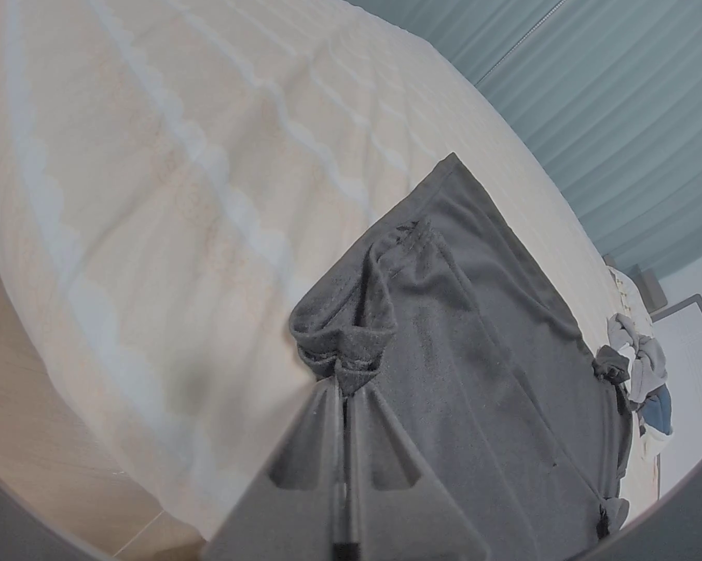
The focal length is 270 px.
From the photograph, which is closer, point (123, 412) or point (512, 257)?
point (123, 412)

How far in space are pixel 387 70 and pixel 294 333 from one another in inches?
16.43

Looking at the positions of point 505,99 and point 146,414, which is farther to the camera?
point 505,99

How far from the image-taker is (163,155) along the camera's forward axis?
103 mm

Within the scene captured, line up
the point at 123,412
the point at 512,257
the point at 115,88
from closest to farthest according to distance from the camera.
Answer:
the point at 123,412 → the point at 115,88 → the point at 512,257

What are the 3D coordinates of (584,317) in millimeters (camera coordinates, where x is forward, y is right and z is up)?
(393, 416, -78)

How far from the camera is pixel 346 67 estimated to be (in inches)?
10.17

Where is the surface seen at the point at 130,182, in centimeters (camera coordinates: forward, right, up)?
(9.1, -9.6, 4.0)

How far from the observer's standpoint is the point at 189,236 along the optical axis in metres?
0.100

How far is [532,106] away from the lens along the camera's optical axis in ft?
3.520

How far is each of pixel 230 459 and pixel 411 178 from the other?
0.226m

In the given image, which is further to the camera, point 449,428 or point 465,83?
point 465,83

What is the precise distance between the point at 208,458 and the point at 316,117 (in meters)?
0.214

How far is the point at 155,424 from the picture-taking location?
0.075 meters

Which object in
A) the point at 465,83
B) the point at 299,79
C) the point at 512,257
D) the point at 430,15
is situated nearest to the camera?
the point at 299,79

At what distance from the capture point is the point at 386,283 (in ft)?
0.464

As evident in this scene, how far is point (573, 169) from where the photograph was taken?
1149 mm

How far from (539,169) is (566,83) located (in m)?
0.674

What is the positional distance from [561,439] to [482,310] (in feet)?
0.523

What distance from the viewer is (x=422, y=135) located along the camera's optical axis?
11.04 inches

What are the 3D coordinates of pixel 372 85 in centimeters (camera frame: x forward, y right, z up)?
(27.0, 2.7, 23.1)

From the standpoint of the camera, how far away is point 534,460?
0.534 ft

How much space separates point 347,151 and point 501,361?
7.46 inches
